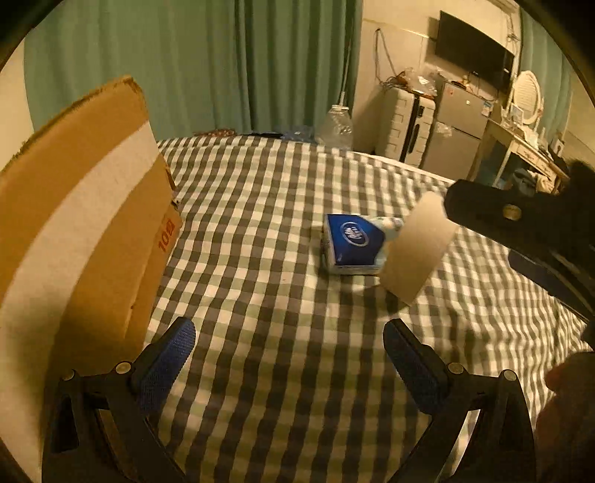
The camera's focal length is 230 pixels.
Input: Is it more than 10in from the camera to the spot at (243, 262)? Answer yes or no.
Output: No
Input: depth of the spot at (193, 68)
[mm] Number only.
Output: 875
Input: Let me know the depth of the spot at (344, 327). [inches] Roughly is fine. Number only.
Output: 5
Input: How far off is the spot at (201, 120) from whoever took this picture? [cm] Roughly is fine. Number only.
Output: 120
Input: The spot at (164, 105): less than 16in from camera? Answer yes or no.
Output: No
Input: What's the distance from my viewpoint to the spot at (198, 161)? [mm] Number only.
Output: 239
